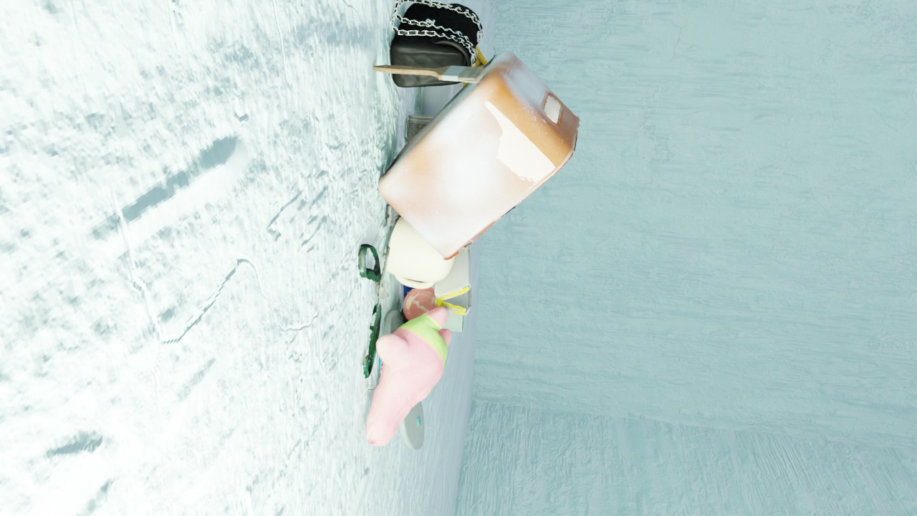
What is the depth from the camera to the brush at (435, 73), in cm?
83.5
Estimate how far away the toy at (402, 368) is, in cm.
101.7
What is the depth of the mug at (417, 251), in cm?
106.2
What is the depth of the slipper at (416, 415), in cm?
112.7
